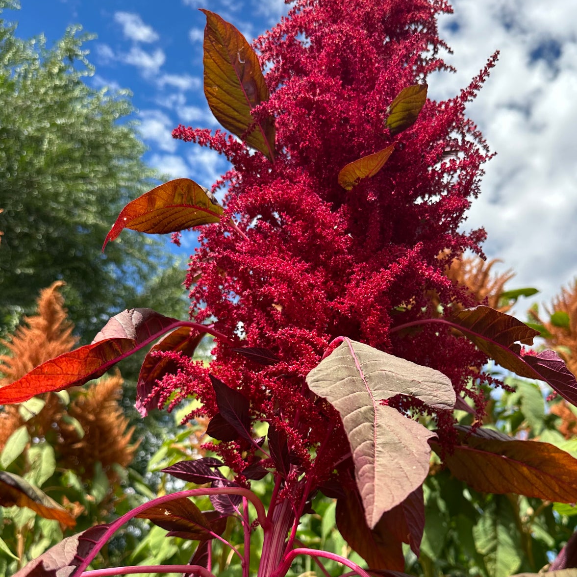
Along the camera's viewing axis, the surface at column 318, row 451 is six hundred twelve millimetres out.
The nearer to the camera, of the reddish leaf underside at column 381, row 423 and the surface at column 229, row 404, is the reddish leaf underside at column 381, row 423.
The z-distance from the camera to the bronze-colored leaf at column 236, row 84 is seven hundred nineteen millimetres.
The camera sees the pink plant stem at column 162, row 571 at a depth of five hundred ninety-one millimetres.
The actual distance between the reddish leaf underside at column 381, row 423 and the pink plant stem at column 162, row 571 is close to two hundred nineteen millimetres.
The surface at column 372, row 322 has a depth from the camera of six hundred twenty-five millimetres.
